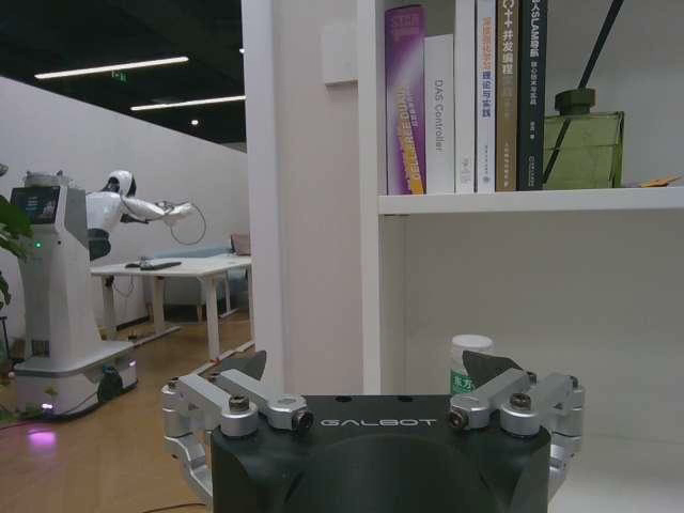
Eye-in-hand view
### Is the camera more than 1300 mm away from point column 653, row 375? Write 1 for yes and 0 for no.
0

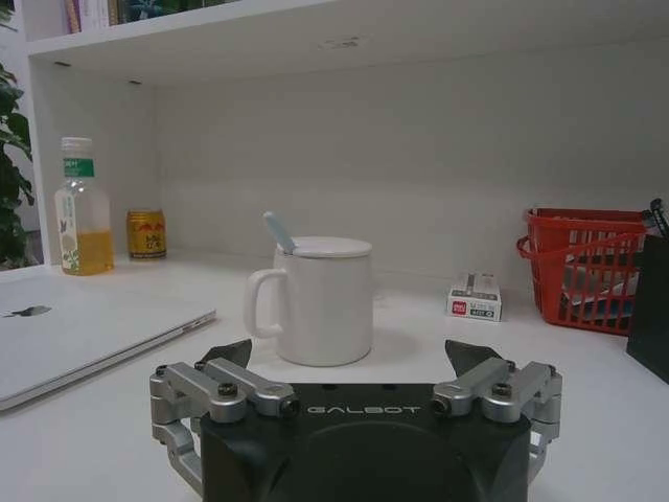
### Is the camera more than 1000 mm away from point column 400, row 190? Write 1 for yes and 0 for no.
0

